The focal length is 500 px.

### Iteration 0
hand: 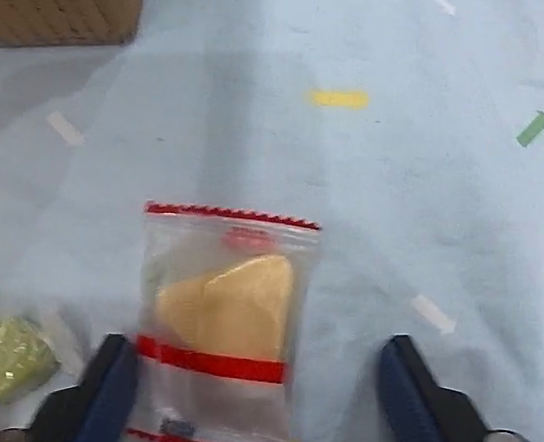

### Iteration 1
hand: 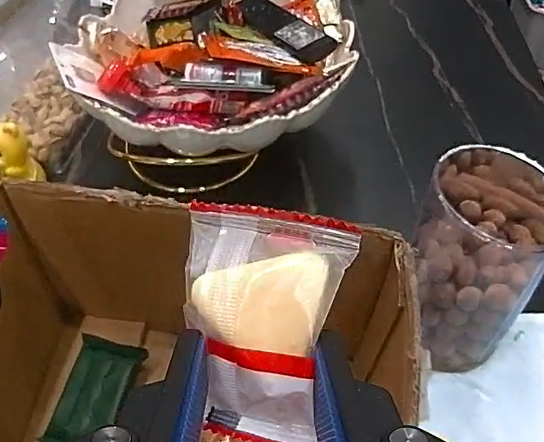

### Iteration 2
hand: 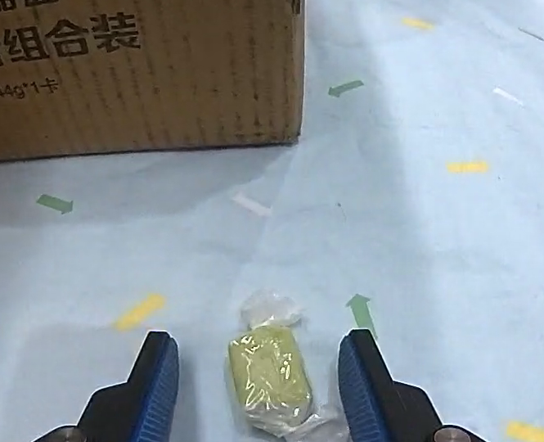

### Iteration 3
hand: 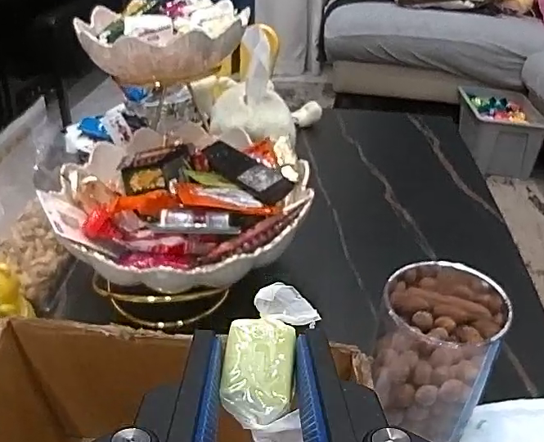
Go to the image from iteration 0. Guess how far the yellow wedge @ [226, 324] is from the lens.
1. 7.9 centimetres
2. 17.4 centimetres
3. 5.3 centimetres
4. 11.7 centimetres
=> 4
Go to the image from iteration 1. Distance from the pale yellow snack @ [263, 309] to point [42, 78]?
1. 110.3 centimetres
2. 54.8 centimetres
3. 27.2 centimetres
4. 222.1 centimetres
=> 2
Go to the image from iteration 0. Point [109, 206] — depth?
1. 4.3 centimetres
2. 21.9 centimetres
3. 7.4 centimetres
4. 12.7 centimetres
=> 4
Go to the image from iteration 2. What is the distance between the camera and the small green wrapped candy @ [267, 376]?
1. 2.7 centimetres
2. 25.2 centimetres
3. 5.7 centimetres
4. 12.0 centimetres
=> 4
